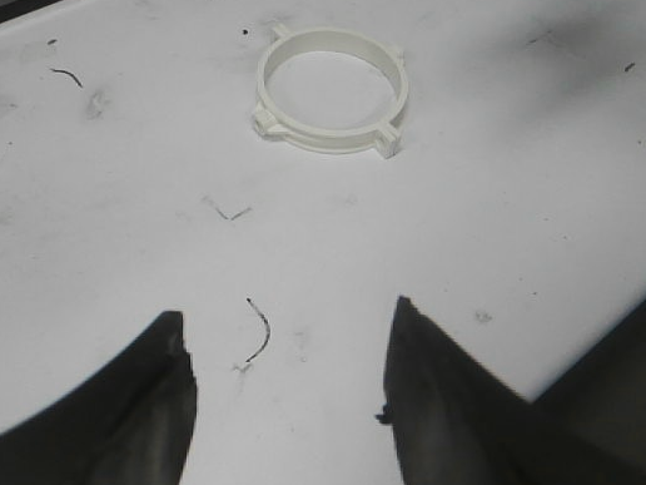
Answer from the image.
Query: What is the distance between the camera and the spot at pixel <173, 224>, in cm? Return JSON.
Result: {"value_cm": 41.6}
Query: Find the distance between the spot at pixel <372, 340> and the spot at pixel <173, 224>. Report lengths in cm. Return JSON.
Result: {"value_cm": 15.4}
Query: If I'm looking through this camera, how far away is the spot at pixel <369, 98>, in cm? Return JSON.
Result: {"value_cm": 49.5}
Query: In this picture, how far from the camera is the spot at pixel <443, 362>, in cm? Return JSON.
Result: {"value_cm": 9.9}
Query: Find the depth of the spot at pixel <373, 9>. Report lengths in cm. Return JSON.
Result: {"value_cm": 55.6}
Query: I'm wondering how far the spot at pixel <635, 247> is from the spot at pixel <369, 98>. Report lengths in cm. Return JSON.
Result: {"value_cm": 22.2}
